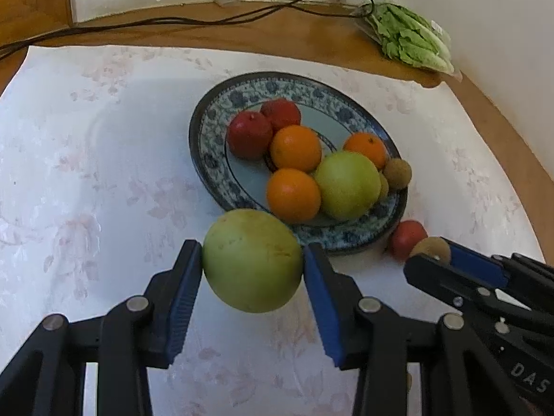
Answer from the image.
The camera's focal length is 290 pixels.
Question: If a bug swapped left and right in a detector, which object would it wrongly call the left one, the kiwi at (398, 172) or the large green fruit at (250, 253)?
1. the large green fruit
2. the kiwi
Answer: 2

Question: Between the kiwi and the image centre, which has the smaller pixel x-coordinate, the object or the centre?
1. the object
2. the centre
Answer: 2

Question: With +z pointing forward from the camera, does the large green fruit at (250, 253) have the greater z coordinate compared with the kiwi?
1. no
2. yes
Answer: 1

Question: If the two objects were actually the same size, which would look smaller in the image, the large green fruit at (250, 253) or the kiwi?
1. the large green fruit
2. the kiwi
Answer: 2

